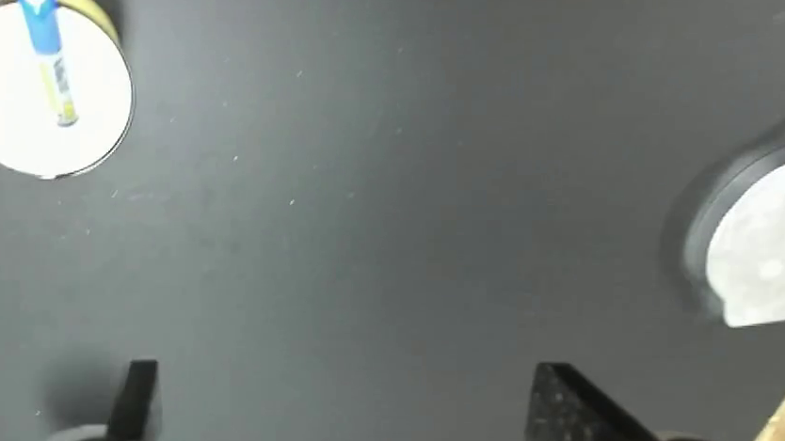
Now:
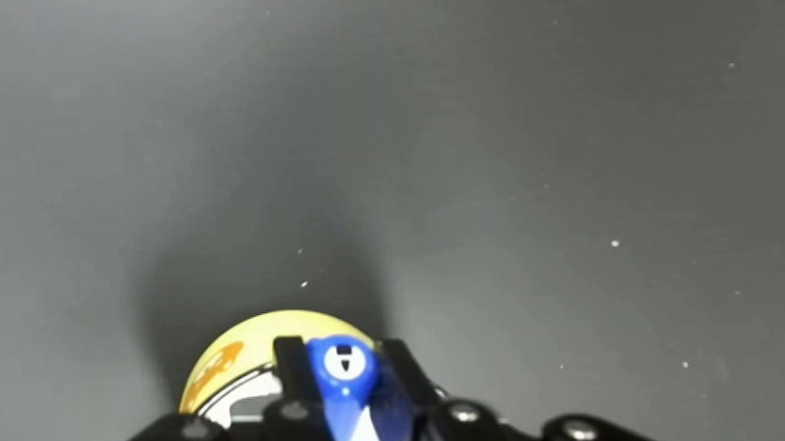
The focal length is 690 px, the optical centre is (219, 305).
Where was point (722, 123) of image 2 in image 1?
out of view
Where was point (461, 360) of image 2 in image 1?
[164, 44]
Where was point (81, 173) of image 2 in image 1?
out of view
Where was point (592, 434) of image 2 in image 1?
on the gripper
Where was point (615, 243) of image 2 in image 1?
out of view
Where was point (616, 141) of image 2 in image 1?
out of view
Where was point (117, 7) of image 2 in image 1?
out of view
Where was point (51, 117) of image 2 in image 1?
out of view
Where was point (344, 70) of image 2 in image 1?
out of view
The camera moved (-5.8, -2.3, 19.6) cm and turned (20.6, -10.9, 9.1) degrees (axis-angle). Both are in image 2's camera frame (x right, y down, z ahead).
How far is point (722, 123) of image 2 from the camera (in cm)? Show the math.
In image 1: out of view, so can't triangulate
Depth by eye ≈ 26.3 cm
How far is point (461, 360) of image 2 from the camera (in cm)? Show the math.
In image 1: (164, 44)
Lens distortion: small
Without the rotation = (164, 44) rotated by (-20.6, 10.9, -9.1) degrees = (277, 304)
Disparity in x = 277 - 461 = -184 px
Pixels from centre = 277 - 219 = 58 px
Depth = (focal length * move right - pixels from centre * move ahead) / disparity = (690 * (-5.8) - 58 * 19.6) / (-184) = (-4002 - 1136.8) / (-184) = -5138.8 / (-184) = 27.9 cm
